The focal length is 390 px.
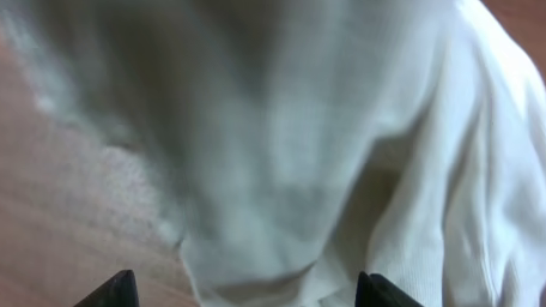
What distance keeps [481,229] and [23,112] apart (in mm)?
261

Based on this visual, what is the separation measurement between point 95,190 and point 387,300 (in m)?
0.19

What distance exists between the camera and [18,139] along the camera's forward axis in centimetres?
23.5

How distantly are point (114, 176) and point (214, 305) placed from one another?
0.309 feet

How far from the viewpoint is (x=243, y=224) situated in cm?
15.5

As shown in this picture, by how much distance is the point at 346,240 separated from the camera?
0.17 meters

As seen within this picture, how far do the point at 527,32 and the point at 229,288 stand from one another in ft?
0.66

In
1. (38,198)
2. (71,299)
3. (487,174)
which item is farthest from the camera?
(38,198)

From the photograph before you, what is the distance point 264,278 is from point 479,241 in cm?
8.6

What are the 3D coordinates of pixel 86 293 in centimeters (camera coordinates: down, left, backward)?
(7.3, 9.8, -20.0)

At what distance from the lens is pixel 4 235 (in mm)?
217

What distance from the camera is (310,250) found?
16.3cm

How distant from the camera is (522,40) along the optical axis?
0.689 feet

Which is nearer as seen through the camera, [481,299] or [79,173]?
[481,299]

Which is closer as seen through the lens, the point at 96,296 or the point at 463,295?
the point at 96,296

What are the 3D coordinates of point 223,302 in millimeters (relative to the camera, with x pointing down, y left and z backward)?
(67, 23, -175)

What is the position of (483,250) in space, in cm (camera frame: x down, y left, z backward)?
(3.6, -7.8, -14.8)

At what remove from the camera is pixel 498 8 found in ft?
0.71

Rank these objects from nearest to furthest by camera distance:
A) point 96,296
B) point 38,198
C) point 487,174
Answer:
point 96,296
point 487,174
point 38,198

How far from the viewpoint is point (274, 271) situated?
167mm

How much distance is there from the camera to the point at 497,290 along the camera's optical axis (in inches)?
5.93

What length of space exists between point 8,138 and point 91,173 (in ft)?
0.22

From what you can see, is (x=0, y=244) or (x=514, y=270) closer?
(x=514, y=270)
